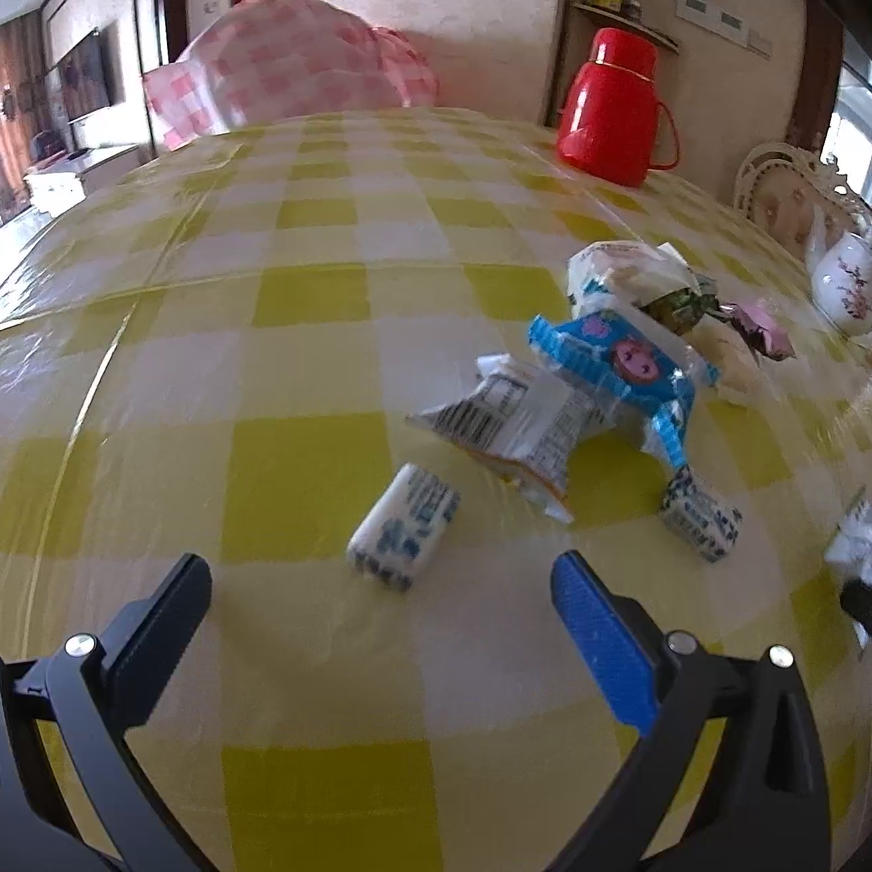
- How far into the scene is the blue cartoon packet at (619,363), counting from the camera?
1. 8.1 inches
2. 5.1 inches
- 2.
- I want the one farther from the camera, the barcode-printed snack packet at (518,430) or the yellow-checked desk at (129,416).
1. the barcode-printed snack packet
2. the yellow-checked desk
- 2.
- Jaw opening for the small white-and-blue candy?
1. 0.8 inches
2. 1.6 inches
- 1.
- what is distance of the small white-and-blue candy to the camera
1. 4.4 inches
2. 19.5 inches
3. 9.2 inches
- 1.
